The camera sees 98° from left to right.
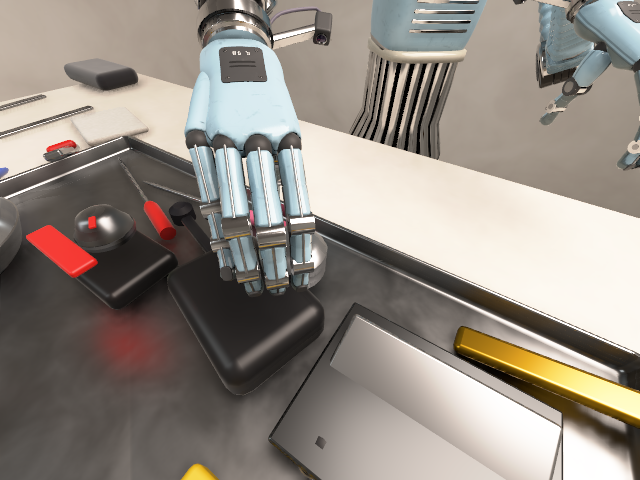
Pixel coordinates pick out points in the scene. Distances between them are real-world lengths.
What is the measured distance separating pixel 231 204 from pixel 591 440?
14.56 inches

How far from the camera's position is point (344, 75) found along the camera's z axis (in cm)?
203.8

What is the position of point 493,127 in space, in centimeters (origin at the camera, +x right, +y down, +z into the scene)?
(108.4, -70.3, 173.3)

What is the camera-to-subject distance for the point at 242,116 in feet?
0.628

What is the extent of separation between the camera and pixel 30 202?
1.522ft

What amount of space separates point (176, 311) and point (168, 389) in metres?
0.088

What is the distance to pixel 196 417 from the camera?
25.3cm

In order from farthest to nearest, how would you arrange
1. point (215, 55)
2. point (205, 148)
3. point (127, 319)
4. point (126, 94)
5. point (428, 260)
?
point (126, 94) > point (428, 260) > point (127, 319) > point (215, 55) > point (205, 148)

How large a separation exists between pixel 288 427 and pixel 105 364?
0.205m

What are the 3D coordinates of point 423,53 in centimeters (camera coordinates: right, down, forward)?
(24.7, -44.5, 66.2)

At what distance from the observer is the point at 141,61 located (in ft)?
6.409

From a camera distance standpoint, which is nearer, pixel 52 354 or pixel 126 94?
pixel 52 354

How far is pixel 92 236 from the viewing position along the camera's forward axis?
28.9 cm

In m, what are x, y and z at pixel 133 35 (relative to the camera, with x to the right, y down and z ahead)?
(-1.247, -1.367, 1.855)

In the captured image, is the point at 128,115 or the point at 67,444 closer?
the point at 67,444

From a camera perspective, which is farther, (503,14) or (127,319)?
(503,14)

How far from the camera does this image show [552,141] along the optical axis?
1618 mm

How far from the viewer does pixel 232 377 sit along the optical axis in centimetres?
23.1

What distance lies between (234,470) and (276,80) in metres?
0.316

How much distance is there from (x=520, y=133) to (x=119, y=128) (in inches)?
79.04

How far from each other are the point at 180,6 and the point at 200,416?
2728 mm

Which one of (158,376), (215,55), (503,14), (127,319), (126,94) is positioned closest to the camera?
(215,55)

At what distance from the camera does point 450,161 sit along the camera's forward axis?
199.3 cm
